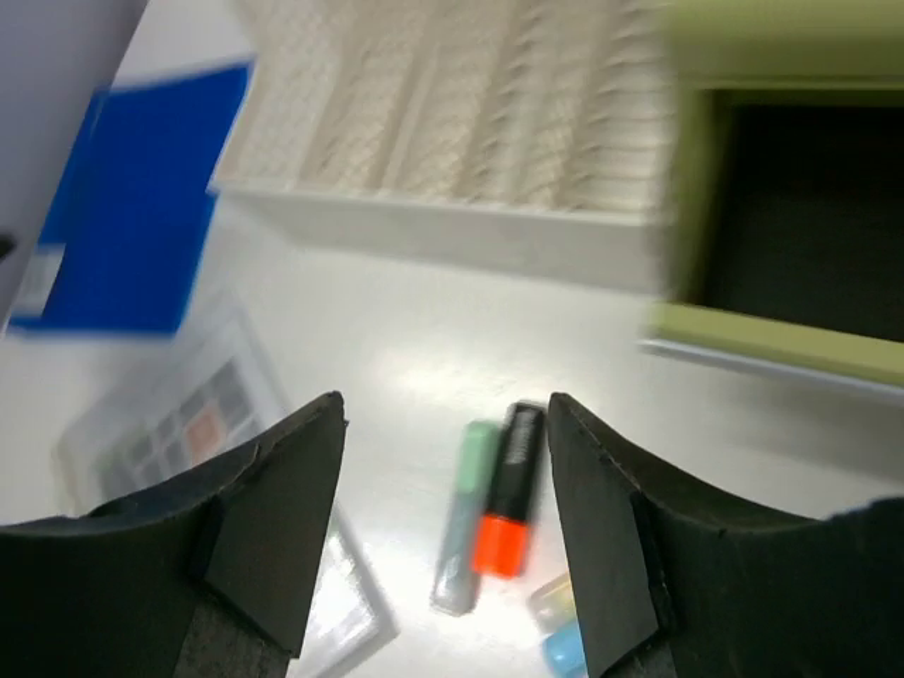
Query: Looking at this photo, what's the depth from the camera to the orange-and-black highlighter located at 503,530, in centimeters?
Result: Estimated at 32.4 cm.
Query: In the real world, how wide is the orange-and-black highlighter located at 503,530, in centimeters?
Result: 2.6 cm
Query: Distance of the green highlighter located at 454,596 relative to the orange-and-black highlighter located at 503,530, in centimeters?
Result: About 5.6 cm apart.
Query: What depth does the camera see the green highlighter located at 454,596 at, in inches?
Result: Maybe 13.3 in.
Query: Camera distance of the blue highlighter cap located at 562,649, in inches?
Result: It's 12.0 in away.
